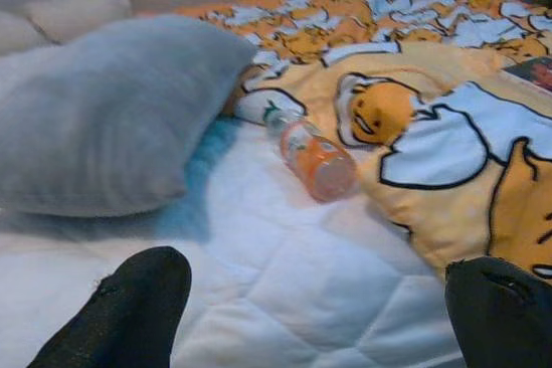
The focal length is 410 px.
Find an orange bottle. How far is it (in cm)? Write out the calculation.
Pixel: (312, 157)
Edges: (287, 166), (325, 137)
Span in the image = √((325 - 287)² + (166 - 137)²) = 48 px
Real span ≈ 5.5 cm
Distance = focal length · real span / span in the image = 410 · 5.5 / 48 = 47.0 cm
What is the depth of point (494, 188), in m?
0.361
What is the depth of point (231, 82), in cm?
58.1
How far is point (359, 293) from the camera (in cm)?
37.8
